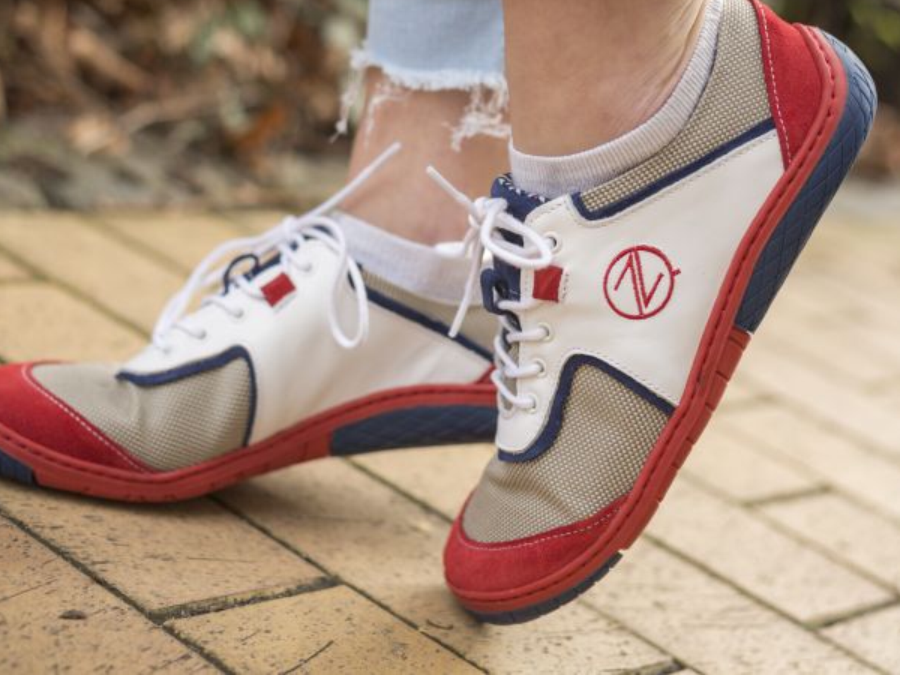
the white sneaker at (642, 309) z-depth:
0.82m
camera range to the white shoelace at (290, 261):
0.88m
point (515, 399) camera distance:
0.83m
